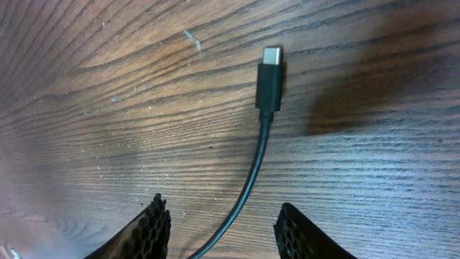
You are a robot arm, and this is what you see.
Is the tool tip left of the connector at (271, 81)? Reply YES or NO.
YES
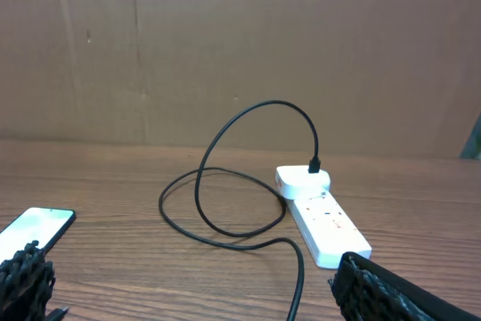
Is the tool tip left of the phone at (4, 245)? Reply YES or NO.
NO
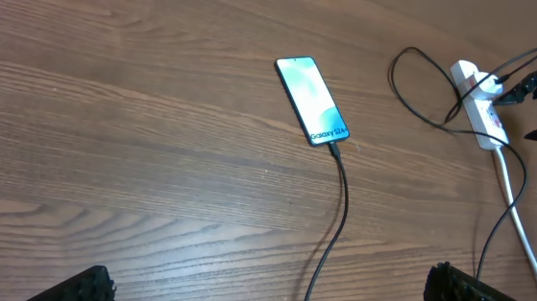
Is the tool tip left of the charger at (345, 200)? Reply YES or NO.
YES
